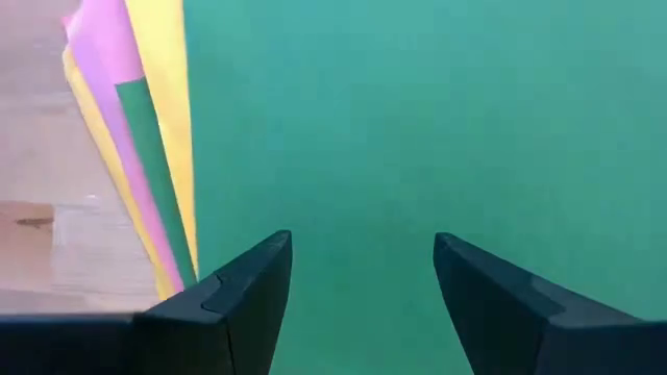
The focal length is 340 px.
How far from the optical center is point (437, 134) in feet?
0.477

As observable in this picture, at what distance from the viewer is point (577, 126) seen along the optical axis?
141mm

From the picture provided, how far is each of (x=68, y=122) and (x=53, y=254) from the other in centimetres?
6.7

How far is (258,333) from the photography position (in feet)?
0.242

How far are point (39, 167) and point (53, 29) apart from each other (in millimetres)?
71

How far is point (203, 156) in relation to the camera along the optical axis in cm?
15.1

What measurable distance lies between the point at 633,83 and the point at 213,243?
0.191 m

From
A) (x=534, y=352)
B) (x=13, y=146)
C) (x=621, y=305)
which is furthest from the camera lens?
(x=13, y=146)

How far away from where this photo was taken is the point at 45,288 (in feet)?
0.551

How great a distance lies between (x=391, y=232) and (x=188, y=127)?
0.334 ft

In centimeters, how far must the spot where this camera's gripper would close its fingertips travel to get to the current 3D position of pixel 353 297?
4.7

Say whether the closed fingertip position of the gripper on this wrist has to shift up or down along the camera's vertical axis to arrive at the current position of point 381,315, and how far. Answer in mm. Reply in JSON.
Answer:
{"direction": "down", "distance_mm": 36}

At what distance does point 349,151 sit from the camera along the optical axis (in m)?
0.148

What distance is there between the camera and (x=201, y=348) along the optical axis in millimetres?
49

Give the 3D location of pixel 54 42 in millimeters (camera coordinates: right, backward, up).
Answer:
(-144, -173, 76)

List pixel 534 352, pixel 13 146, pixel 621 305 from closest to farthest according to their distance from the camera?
pixel 534 352 → pixel 621 305 → pixel 13 146

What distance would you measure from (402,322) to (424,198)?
0.054 m

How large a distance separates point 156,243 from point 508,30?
0.610 ft

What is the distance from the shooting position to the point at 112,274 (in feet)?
0.540

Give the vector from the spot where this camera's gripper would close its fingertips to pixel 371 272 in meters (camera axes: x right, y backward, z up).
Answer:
(0.006, -0.037, -0.017)

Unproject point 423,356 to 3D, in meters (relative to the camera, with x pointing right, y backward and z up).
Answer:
(0.038, -0.143, -0.072)

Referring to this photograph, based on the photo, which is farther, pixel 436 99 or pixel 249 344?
pixel 436 99

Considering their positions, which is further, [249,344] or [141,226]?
[141,226]

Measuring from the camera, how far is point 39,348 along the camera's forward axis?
0.114ft

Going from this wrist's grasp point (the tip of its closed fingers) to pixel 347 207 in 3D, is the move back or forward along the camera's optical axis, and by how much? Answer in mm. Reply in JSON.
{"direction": "forward", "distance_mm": 38}

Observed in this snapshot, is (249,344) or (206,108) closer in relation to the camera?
(249,344)

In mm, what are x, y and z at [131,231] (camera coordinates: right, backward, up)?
(-99, -164, -21)
